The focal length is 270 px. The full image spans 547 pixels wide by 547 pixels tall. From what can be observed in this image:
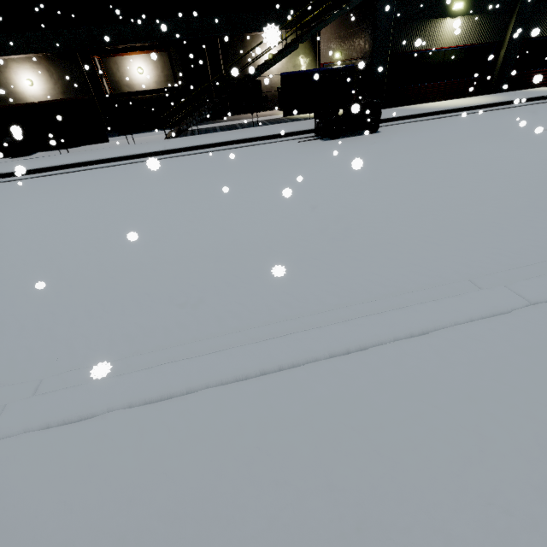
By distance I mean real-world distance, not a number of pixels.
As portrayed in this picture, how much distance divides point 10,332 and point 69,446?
2.46 metres

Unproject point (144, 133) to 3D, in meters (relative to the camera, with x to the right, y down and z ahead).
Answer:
(-8.23, -8.94, 17.50)

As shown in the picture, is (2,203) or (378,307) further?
(2,203)

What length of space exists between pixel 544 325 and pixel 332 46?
22015 millimetres

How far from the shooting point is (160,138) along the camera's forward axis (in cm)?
1515

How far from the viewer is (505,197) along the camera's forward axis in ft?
17.8

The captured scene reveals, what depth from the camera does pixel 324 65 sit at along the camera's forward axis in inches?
790

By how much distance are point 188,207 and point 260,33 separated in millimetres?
18971

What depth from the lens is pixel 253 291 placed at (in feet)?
12.4

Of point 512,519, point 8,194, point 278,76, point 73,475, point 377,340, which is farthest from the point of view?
point 278,76

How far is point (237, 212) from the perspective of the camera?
19.9 ft

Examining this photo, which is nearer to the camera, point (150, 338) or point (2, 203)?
point (150, 338)

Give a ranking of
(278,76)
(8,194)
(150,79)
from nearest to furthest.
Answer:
(8,194) < (150,79) < (278,76)

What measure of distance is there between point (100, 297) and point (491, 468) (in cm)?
458

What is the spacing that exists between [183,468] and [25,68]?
2595 cm

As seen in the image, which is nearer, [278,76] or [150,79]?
[150,79]

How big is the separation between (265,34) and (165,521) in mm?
4095

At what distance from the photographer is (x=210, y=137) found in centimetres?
1308

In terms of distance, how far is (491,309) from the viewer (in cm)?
271

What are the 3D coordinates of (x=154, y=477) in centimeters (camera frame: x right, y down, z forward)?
(-81, 138, 185)

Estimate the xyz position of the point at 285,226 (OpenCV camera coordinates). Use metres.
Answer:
(0.22, -0.92, 5.28)

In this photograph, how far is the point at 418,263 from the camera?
3.94 metres

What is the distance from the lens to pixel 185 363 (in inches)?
99.8
